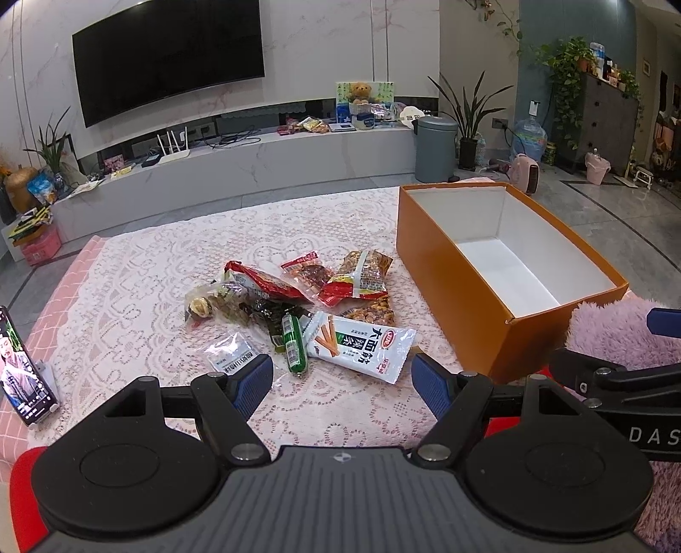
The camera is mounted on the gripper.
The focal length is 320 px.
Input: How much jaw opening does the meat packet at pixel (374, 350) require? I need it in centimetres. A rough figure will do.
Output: Around 6 centimeters.
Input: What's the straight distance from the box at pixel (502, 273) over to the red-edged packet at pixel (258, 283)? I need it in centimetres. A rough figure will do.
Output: Around 38 centimeters.
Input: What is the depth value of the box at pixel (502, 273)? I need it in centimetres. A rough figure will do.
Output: Around 48 centimeters.
